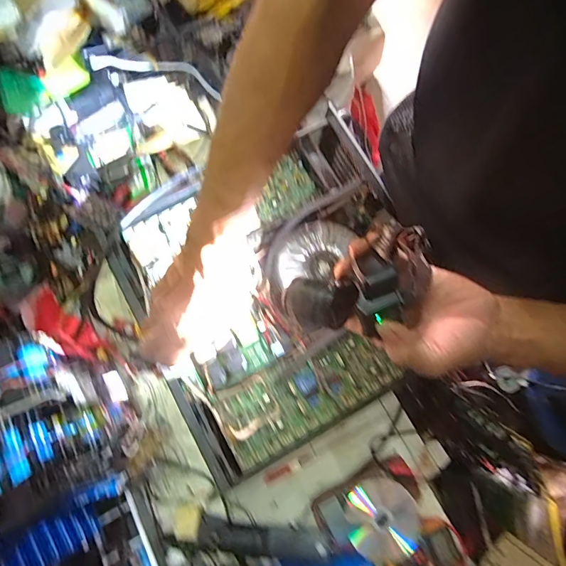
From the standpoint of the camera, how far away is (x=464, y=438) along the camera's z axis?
3.487ft

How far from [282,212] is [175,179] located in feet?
0.588

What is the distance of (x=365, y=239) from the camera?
343mm

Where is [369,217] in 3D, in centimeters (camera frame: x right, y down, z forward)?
(14.8, -11.2, 68.0)

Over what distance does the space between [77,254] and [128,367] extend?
0.732 feet

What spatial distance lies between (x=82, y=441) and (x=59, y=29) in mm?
662

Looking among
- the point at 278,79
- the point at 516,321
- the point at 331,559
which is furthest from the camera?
the point at 331,559

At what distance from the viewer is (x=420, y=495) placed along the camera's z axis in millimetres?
632

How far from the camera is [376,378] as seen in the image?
24.00 inches

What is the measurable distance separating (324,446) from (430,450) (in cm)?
17.9

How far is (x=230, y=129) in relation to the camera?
331 millimetres

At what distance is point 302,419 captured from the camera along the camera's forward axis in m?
0.587

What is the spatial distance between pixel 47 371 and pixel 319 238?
1.393ft

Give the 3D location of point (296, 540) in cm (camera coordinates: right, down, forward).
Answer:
(2.0, 39.5, 61.0)

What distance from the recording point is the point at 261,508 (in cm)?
63.9

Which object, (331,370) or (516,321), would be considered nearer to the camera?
(516,321)

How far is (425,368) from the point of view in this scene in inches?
13.00

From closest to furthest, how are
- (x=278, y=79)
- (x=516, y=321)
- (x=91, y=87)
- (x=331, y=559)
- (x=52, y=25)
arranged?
(x=278, y=79) < (x=516, y=321) < (x=331, y=559) < (x=52, y=25) < (x=91, y=87)

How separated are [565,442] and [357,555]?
22.68 inches

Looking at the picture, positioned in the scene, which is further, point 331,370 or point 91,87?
point 91,87

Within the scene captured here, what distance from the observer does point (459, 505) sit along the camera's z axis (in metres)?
0.861

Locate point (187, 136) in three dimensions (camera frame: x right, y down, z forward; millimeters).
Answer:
(-189, -290, 783)

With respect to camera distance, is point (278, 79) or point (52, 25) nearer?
point (278, 79)
